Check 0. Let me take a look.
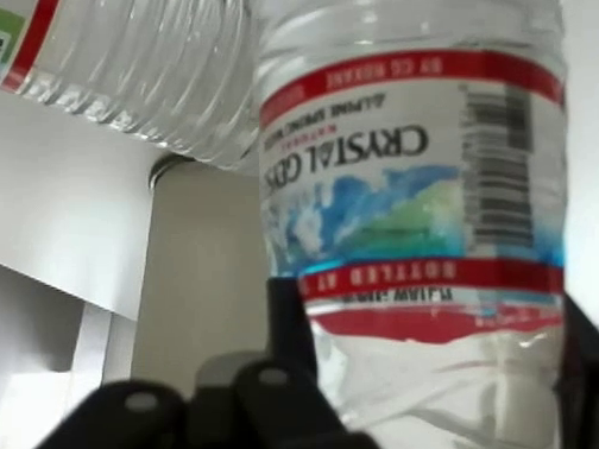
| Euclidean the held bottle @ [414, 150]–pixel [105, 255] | 0.524 m. |
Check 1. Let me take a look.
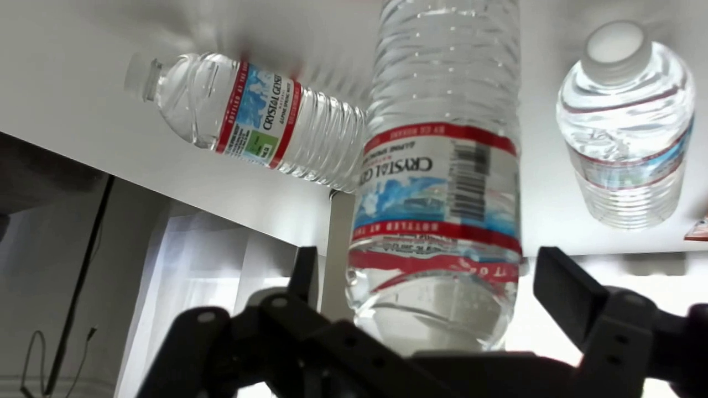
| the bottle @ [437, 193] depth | 0.133 m. |
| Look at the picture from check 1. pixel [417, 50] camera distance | 0.157 m. |
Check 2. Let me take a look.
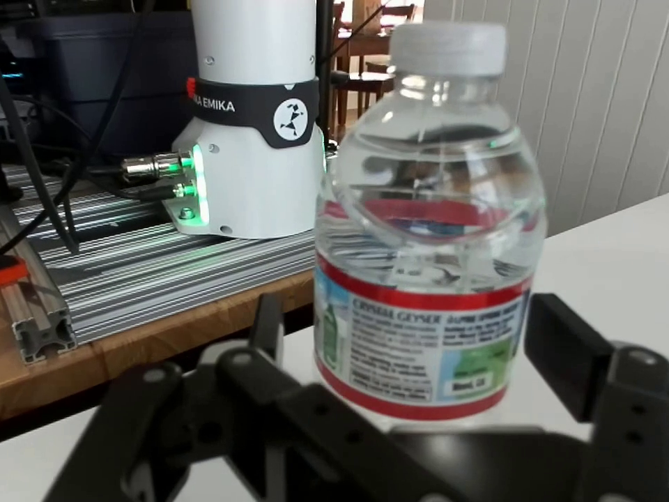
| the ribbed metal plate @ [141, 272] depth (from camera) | 0.455 m. |
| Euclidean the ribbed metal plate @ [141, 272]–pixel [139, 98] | 0.348 m. |
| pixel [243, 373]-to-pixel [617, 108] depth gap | 1.145 m. |
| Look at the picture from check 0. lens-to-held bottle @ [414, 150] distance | 0.157 m. |
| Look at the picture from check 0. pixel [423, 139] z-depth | 0.157 m. |
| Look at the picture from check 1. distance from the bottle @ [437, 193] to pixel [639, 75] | 0.130 m. |
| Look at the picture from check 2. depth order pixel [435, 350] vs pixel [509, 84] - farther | Pixel [509, 84]. |
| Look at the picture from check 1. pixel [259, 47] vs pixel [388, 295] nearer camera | Pixel [388, 295]. |
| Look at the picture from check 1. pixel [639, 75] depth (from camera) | 0.187 m. |
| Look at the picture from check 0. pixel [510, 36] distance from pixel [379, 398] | 0.071 m. |
